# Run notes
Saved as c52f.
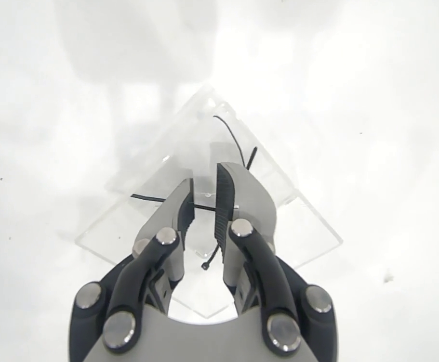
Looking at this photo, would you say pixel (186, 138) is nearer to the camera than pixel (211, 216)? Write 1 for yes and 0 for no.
1

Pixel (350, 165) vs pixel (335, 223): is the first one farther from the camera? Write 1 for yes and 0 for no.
0

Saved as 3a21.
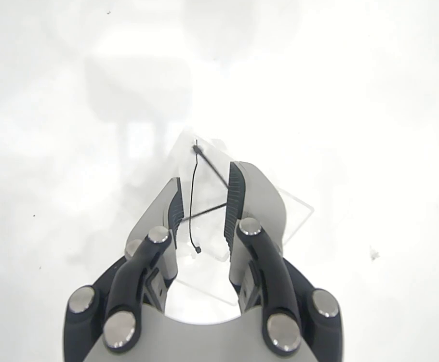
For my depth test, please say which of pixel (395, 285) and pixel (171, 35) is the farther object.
pixel (395, 285)

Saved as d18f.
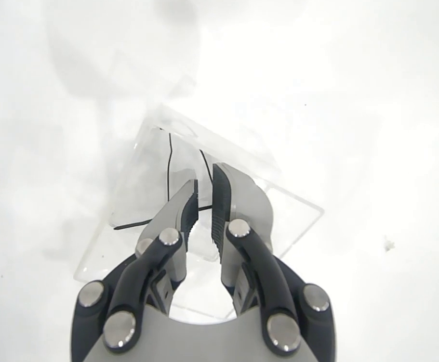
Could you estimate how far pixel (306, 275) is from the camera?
7.7 inches

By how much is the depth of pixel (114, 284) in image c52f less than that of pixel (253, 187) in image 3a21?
1.1 inches

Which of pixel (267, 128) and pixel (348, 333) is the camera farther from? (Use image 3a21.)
pixel (348, 333)

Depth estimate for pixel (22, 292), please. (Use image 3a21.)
7.0 inches

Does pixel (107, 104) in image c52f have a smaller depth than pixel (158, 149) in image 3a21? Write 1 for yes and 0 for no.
1

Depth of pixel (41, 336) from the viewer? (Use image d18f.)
7.3 inches

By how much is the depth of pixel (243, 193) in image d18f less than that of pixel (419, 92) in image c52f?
1.0 inches

